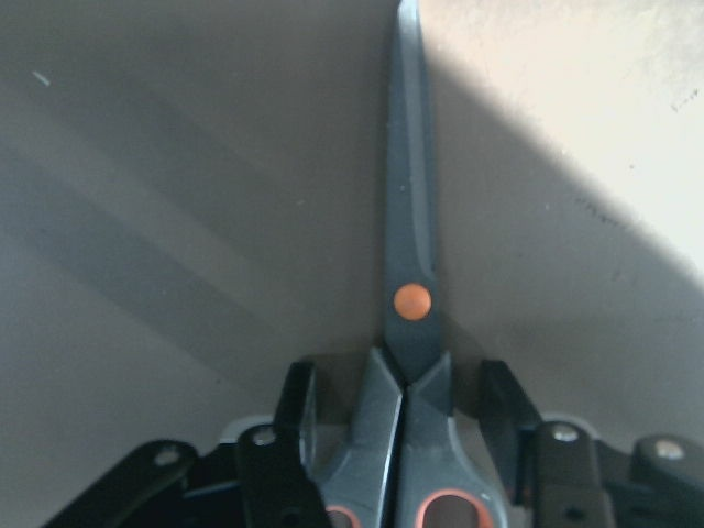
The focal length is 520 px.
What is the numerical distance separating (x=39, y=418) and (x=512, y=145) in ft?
0.529

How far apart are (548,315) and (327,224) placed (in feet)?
0.226

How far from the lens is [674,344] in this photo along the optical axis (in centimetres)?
14.9

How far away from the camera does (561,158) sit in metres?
0.141

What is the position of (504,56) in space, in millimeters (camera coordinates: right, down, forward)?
(38, -55, 137)

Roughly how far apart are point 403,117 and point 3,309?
0.422 ft

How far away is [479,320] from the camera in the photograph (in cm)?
14.9

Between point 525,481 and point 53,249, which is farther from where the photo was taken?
point 53,249

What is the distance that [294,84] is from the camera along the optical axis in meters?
0.139

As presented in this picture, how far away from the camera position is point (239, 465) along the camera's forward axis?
0.098m

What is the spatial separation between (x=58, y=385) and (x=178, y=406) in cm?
3.7

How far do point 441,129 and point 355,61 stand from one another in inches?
1.16

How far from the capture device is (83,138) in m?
0.142

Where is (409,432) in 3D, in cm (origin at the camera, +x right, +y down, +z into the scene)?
(1.3, 4.6, 14.0)

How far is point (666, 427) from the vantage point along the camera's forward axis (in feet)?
0.505

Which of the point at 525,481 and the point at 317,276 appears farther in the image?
the point at 317,276

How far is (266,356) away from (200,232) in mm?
41

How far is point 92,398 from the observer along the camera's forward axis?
15.5 cm

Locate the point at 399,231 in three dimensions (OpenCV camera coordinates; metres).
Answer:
(0.011, -0.009, 0.141)

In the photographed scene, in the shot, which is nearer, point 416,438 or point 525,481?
point 525,481

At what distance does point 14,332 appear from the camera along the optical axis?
15.2 centimetres
